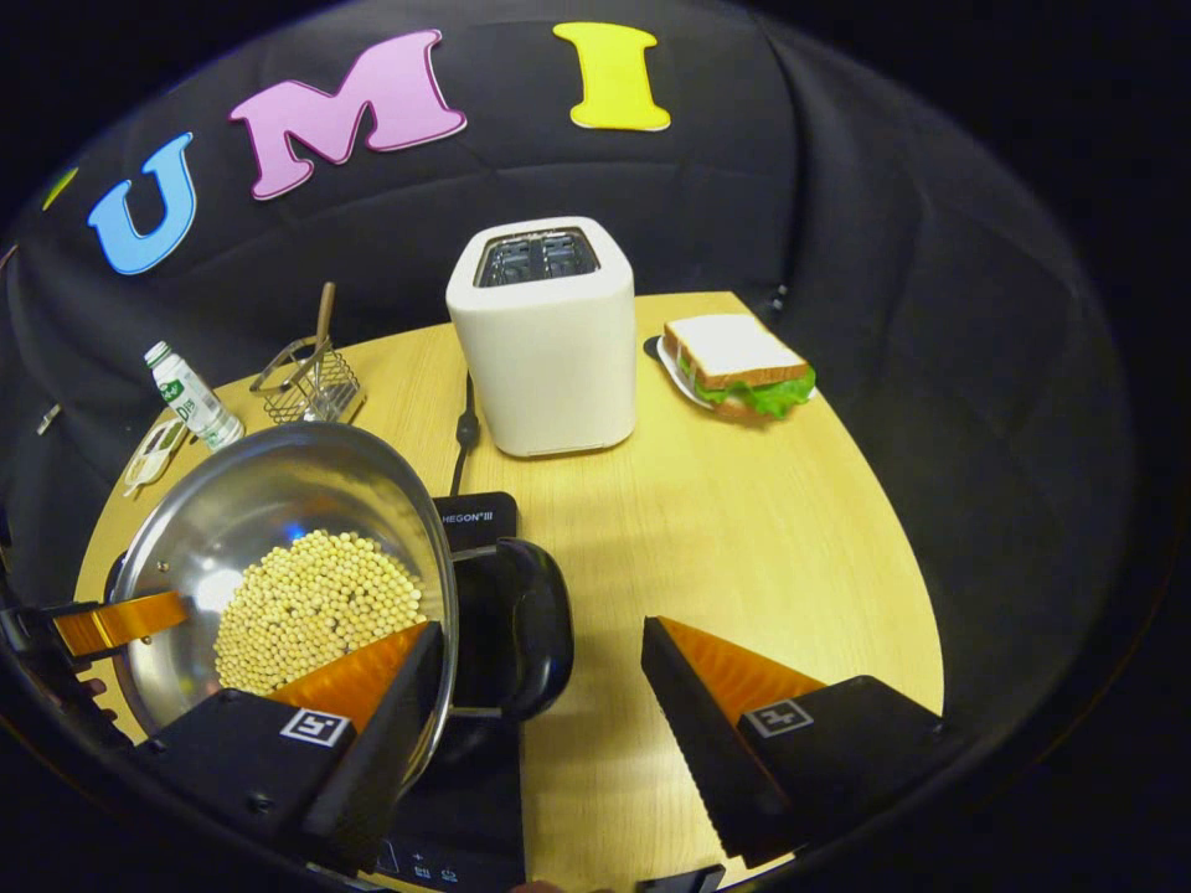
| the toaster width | 11.5 cm |
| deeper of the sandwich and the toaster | The sandwich |
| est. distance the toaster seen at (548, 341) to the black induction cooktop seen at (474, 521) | 13.6 cm |
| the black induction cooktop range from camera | 24.6 cm |
